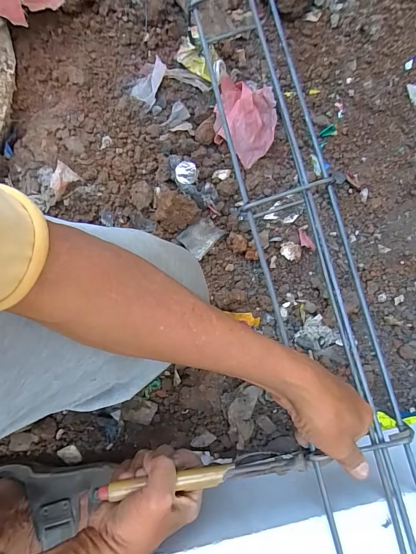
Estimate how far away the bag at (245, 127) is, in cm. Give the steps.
Edges: (245, 82), (245, 169)
Physical size across the line of sight ≈ 16.4 cm
Size in the image = 169 − 82 = 87 px
Focal length ≈ 340 px
Depth = focal length × physical size / size in the image = 340 × 16.4 / 87 = 64.1 cm
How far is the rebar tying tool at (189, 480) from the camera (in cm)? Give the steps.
Edges: (97, 498), (306, 456)
Physical size across the line of sight ≈ 22.8 cm
Size in the image = √((306 − 97)² + (498 − 456)²) = 213 px
Depth = focal length × physical size / size in the image = 340 × 22.8 / 213 = 36.4 cm
